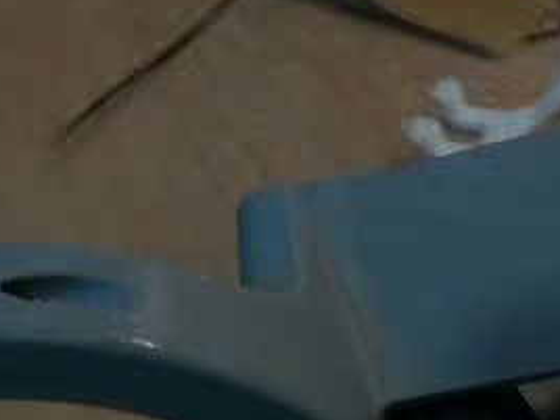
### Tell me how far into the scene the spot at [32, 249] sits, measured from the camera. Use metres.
Around 0.070 m.

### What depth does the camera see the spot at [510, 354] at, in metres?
Its depth is about 0.078 m.

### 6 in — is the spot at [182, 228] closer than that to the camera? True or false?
false

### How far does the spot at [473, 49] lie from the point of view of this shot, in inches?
Close to 13.4 in.

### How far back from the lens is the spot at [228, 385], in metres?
It's about 0.065 m away.

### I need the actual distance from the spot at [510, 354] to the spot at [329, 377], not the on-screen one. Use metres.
Close to 0.017 m.

